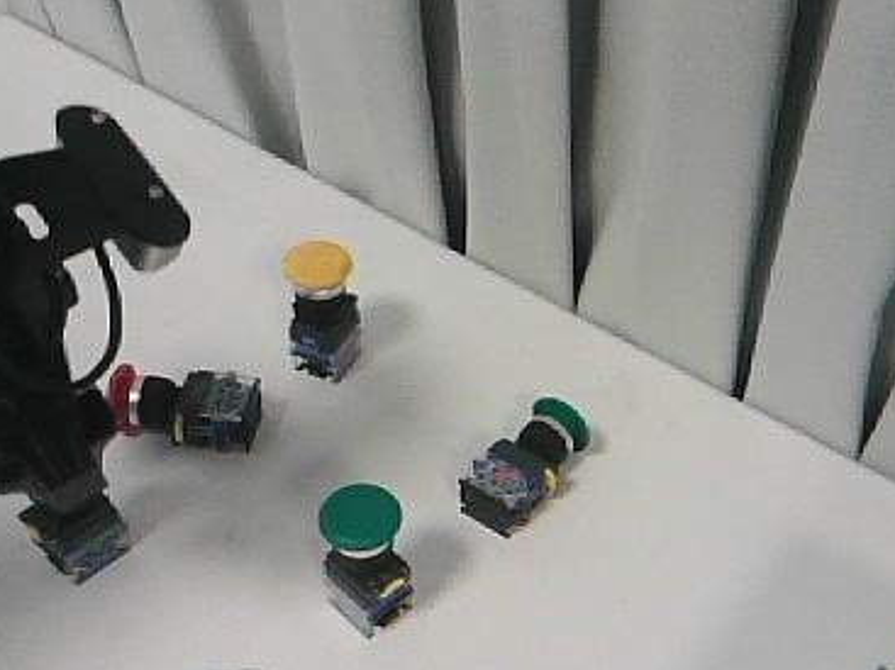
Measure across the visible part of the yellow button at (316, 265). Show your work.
Real size ≈ 3.7 cm
Opposite edges: (284, 265), (352, 265)
Size in pixels = 352 − 284 = 68 px
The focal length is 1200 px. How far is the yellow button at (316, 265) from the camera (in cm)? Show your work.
Distance = focal length × real size ÷ size in pixels = 1200 × 3.7 ÷ 68 = 65.3 cm
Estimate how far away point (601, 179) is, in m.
0.699
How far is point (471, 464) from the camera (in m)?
0.681
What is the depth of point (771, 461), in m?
0.694
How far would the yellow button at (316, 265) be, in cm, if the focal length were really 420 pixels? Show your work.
Distance = focal length × real size ÷ size in pixels = 420 × 3.7 ÷ 68 = 22.9 cm
